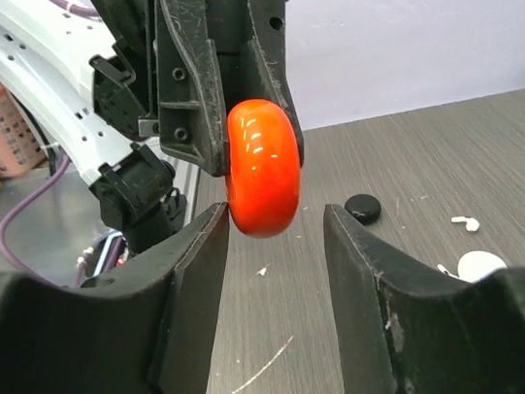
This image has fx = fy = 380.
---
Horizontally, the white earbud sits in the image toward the right.
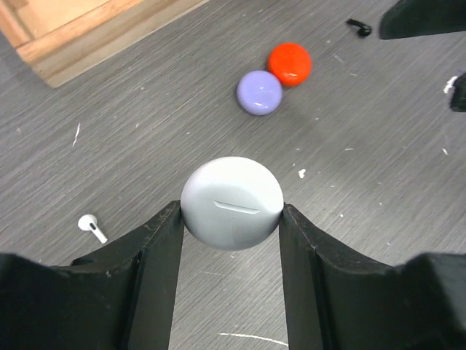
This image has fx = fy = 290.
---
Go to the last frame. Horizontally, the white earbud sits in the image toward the left.
